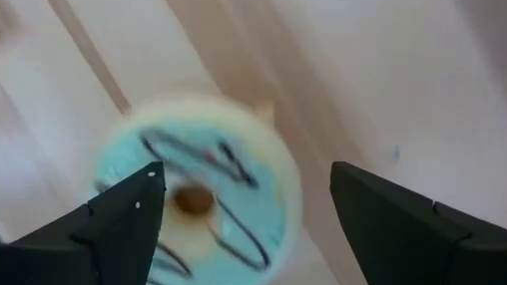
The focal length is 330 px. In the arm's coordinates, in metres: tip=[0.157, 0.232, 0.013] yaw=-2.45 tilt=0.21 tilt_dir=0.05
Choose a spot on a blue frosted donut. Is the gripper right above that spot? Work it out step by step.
Blue frosted donut: pixel (196, 201)
Spot straight below the gripper: (249, 173)
Offset right in the picture ≈ -0.018 m
Offset up in the picture ≈ -0.012 m
Picture right, in the arm's axes = (cos(yaw), sin(yaw)) = (cos(-2.45), sin(-2.45)) = (-0.770, -0.638)
Picture up, in the arm's axes = (-sin(yaw), cos(yaw)) = (0.638, -0.770)
Move = offset right · picture right + offset up · picture up = -0.018 · (-0.770, -0.638) + (-0.012) · (0.638, -0.770) = (0.006, 0.021) m
Goal = tip + move = (0.157, 0.232) + (0.006, 0.021) = (0.163, 0.253) m
Length of the move = √(0.006² + 0.021²) = 0.022 m
Lined up (within 0.02 m)? 0.022 ≥ 0.02, so no
